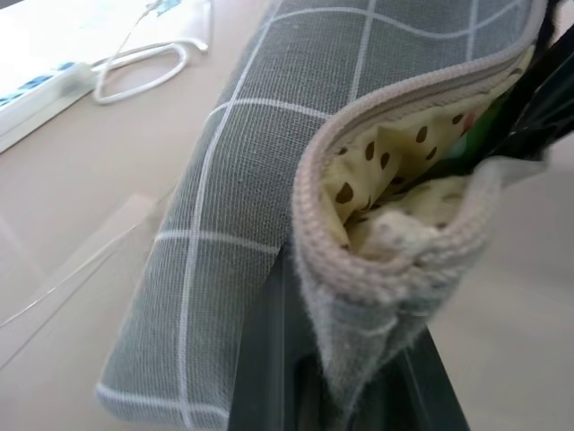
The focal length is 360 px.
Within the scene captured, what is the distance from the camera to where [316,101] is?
0.337 ft

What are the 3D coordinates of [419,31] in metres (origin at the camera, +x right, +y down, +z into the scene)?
(0.043, -0.061, 0.115)

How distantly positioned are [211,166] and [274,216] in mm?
23

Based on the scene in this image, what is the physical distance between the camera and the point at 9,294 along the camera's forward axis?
20.9cm

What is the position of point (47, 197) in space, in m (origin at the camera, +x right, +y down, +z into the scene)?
(-0.193, -0.016, 0.281)

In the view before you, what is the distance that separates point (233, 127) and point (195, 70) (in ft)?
1.13

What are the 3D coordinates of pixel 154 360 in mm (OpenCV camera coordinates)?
(-33, 35, 86)

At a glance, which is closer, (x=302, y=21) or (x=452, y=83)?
(x=452, y=83)

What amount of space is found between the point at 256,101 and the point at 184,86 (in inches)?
12.32

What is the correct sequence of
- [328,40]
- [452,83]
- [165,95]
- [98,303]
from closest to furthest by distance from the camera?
1. [452,83]
2. [328,40]
3. [98,303]
4. [165,95]

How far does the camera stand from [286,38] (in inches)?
4.49

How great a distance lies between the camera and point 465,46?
0.11m

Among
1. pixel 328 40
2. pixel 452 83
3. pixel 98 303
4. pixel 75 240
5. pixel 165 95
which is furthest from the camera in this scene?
pixel 165 95

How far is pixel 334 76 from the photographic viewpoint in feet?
0.35

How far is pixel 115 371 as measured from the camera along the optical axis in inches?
3.55

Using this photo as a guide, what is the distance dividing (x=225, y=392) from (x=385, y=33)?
0.11 metres

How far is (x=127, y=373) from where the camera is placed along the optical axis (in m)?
0.09

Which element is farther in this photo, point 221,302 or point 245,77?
point 245,77

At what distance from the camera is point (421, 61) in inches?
4.41

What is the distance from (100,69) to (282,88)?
1.427 feet

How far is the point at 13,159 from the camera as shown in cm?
35.1

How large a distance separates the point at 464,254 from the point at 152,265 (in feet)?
0.25
